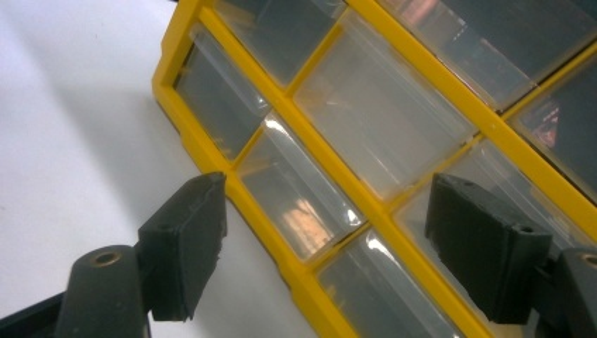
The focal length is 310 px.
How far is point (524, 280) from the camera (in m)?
0.07
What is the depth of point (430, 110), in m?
0.19
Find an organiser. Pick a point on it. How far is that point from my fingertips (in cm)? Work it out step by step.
Where the fingertips would meet: at (322, 187), depth ≈ 11.2 cm
Organiser: at (389, 123), depth ≈ 21.7 cm
Forward = object depth − fingertip depth = 21.7 − 11.2 = 10.5 cm
Right of the fingertips ≈ 5.6 cm
Down from the fingertips ≈ -3.9 cm
Distance = √(forward² + right² + down²) = √(10.5² + 5.6² + (-3.9)²) = 12.5 cm
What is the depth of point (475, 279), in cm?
7.8
